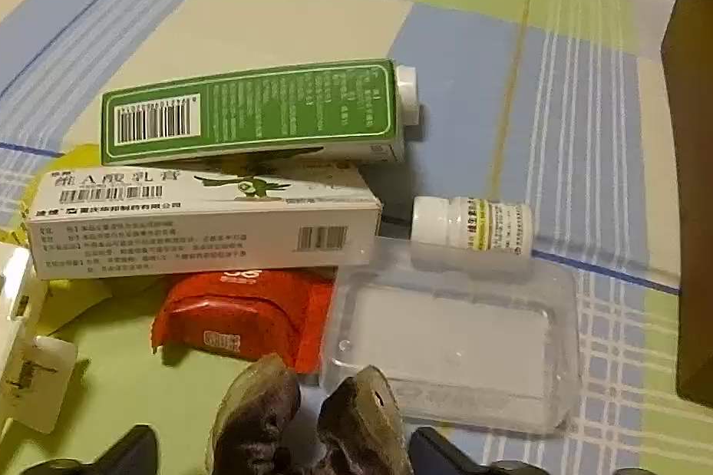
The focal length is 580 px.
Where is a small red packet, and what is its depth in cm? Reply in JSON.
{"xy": [242, 314], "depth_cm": 20.1}
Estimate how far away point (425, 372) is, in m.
0.204
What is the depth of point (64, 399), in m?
0.210
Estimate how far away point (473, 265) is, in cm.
21.5
